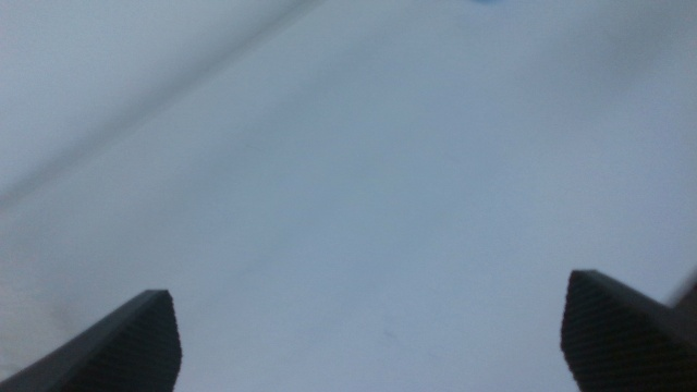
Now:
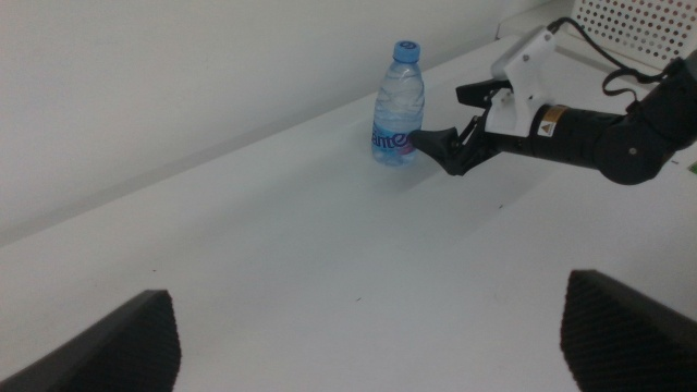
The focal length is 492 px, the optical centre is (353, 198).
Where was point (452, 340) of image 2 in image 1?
[550, 189]
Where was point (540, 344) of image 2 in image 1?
[644, 185]
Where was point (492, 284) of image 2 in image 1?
[593, 126]
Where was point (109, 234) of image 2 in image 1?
[202, 115]
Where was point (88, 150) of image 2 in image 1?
[160, 30]
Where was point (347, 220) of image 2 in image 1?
[431, 72]
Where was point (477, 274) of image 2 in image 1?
[576, 117]
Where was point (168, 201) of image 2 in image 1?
[247, 73]
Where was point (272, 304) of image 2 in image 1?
[367, 169]
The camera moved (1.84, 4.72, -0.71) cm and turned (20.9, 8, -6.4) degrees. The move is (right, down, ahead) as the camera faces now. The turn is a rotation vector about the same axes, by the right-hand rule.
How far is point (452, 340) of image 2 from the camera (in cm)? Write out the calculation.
Same point in image 1: (550, 189)
Lens distortion: small
Without the rotation = (550, 189) rotated by (-20.9, -8, 6.4) degrees = (474, 391)
Parallax in y = 391 - 340 = 51 px
Pixels from centre = 391 - 198 = 193 px
Depth = (focal length * move down - pixels from centre * move ahead) / parallax = (492 * 4.72 - 193 * (-0.71)) / 51 = (2322.24 - (-137.03)) / 51 = 2459.27 / 51 = 48.2 cm
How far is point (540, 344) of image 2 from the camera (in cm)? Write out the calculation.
Same point in image 1: (644, 185)
Lens distortion: small
Without the rotation = (644, 185) rotated by (-20.9, -8, 6.4) degrees = (563, 395)
Parallax in y = 395 - 344 = 51 px
Pixels from centre = 395 - 198 = 197 px
Depth = (focal length * move down - pixels from centre * move ahead) / parallax = (492 * 4.72 - 197 * (-0.71)) / 51 = (2322.24 - (-139.87)) / 51 = 2462.11 / 51 = 48.3 cm
